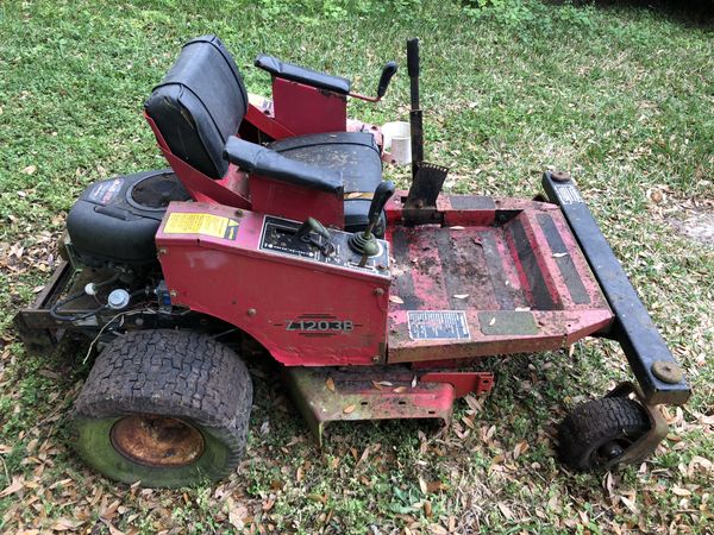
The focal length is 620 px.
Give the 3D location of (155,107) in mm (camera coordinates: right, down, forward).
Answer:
(-758, -601, 2316)

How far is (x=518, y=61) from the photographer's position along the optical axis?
625cm

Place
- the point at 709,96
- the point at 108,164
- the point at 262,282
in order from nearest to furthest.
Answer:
the point at 262,282 → the point at 108,164 → the point at 709,96

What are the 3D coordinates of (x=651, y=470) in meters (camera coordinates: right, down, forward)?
(1.38, 0.95, 2.89)

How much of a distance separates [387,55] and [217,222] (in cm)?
427

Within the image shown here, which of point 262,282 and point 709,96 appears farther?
point 709,96

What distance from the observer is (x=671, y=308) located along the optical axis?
12.1ft

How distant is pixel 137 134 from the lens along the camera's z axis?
4.69 metres

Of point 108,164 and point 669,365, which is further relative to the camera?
point 108,164

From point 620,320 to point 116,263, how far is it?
2.18 metres

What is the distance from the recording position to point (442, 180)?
10.6ft

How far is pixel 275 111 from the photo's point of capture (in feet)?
11.1

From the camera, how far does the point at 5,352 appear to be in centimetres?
312

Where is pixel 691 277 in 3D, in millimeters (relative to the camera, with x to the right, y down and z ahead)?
(2141, 65, 3939)

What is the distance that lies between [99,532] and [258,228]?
1390 mm

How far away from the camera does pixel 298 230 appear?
2.40 meters

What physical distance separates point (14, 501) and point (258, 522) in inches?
39.9

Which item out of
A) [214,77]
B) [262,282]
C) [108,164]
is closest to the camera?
[262,282]

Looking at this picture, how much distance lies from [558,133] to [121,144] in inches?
138

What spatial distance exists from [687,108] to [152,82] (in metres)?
4.76

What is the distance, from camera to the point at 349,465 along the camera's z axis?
9.11 feet

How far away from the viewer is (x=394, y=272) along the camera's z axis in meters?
3.15
